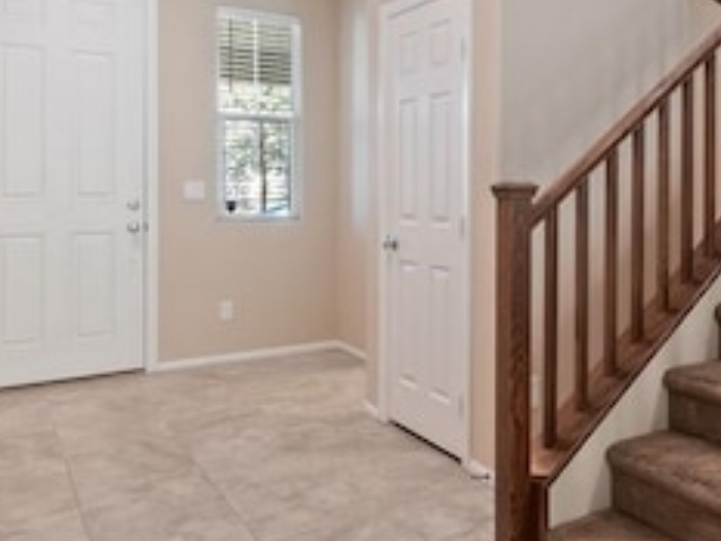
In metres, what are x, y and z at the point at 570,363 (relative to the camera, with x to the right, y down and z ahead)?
(0.83, 0.36, 3.09)

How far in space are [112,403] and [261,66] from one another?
234 centimetres

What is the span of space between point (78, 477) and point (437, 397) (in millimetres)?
1459

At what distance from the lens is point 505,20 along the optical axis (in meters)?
3.07

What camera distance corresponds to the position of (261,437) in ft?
13.3

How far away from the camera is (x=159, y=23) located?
5.32m

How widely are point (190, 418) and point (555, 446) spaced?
2.50m

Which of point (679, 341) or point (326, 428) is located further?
point (326, 428)

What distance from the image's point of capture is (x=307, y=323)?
5962 mm

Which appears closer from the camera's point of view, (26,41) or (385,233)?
(385,233)

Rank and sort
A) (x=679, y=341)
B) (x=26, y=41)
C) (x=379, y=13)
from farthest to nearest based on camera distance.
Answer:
(x=26, y=41) → (x=379, y=13) → (x=679, y=341)

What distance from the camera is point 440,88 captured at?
11.7ft

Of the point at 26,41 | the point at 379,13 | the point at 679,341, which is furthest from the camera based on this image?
the point at 26,41

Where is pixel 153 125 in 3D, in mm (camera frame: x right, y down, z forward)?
(-1191, -916, 5335)

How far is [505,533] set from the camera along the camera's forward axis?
89.8 inches

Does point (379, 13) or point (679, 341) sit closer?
point (679, 341)

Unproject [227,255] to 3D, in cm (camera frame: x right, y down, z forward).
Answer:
(-79, -13, 567)

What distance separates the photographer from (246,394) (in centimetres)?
487

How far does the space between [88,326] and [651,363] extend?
3746 millimetres

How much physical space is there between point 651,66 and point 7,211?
3.64m

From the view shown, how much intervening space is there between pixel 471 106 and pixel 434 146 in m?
0.38

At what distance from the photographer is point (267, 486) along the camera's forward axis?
341cm

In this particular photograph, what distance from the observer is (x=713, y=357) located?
2.63 metres
